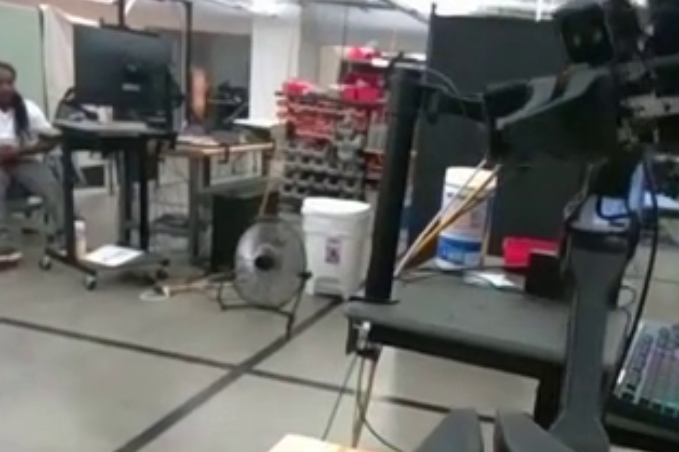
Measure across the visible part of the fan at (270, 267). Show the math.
Real size ≈ 53.6 cm
Opposite edges: (256, 308), (287, 223)
Size in pixels = √((287 − 256)² + (308 − 223)²) = 90 px
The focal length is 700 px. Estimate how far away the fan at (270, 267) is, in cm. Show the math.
Distance = focal length × real size / size in pixels = 700 × 53.6 / 90 = 416.9 cm
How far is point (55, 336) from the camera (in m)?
3.50
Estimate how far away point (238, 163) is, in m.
4.46
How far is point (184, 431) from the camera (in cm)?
276.5
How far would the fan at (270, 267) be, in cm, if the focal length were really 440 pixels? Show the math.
Distance = focal length × real size / size in pixels = 440 × 53.6 / 90 = 262.0 cm
